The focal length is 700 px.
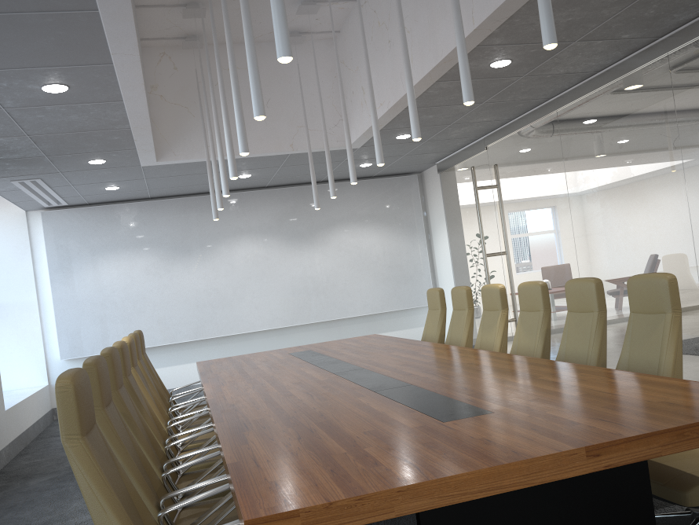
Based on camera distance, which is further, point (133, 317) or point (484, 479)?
point (133, 317)

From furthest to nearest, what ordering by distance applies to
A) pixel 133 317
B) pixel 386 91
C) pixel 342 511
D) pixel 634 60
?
1. pixel 133 317
2. pixel 386 91
3. pixel 634 60
4. pixel 342 511

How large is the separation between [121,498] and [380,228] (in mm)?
10266

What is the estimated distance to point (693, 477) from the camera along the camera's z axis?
332 centimetres

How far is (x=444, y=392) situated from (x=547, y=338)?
6.86 ft

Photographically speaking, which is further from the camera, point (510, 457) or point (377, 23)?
point (377, 23)

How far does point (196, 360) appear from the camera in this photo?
12.2 m

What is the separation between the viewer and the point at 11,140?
282 inches

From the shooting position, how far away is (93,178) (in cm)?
966

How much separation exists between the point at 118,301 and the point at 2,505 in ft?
18.3

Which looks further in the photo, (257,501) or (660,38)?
(660,38)

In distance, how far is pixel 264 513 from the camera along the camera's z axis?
2.28 m

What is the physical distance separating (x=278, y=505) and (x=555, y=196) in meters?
7.21

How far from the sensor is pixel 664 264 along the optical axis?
6.96 metres

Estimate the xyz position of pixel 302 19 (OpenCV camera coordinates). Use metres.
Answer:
(-0.59, -3.08, 8.90)

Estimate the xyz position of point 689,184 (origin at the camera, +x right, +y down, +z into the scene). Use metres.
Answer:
(3.19, -0.73, 6.49)

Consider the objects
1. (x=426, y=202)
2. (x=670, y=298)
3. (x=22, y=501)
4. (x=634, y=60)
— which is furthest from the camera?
(x=426, y=202)

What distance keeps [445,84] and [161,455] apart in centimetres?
462

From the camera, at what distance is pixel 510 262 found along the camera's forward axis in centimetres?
1017

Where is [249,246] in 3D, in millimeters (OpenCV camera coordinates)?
(-1764, -282, 12316)

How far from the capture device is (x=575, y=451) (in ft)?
8.31

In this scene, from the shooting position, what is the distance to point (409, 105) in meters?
5.38

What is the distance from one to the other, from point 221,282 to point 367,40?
543 centimetres
